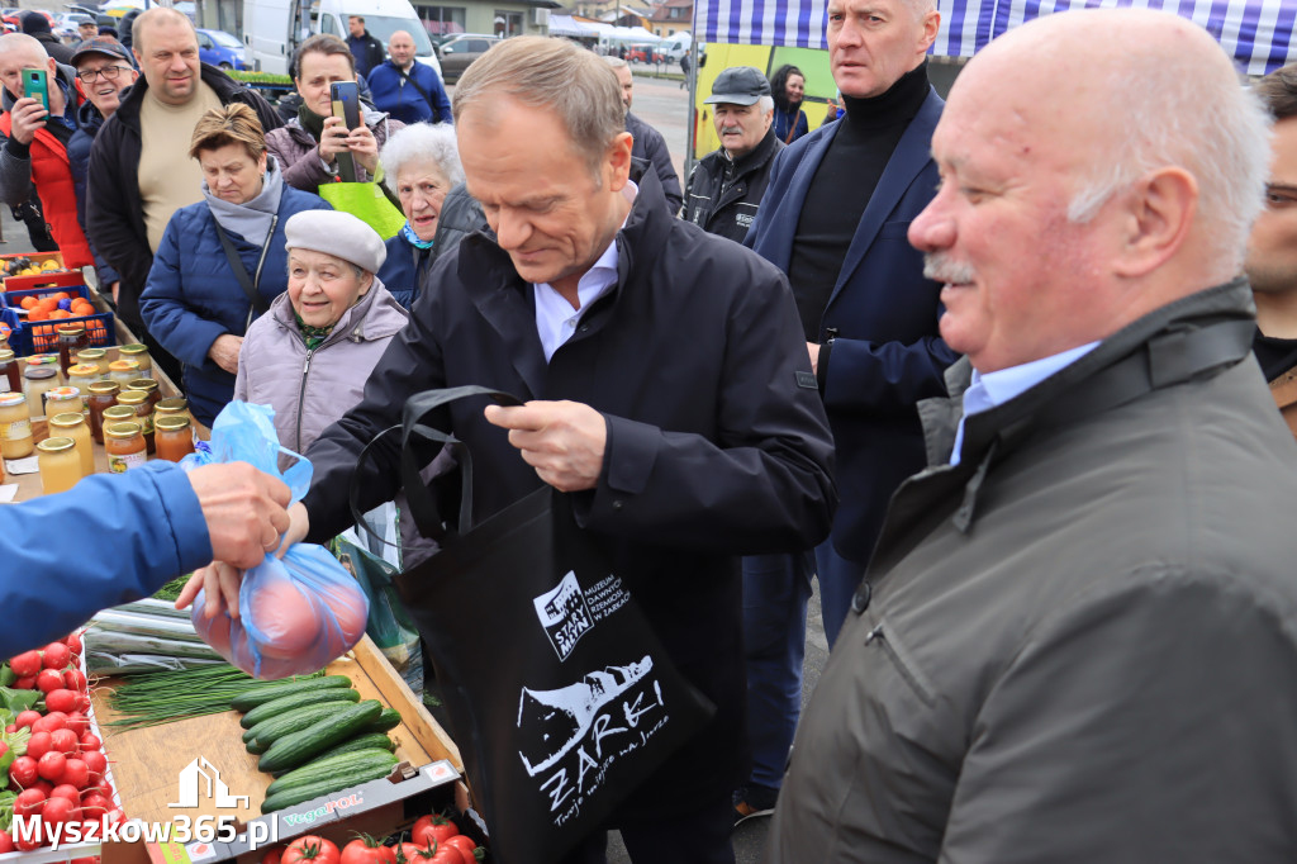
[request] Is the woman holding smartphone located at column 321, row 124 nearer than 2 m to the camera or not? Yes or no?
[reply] No
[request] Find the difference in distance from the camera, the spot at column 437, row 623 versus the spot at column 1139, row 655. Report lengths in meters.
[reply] 0.3
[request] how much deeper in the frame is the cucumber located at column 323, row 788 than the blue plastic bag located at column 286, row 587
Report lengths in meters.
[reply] 0.3
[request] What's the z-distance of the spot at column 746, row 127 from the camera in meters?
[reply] 2.8
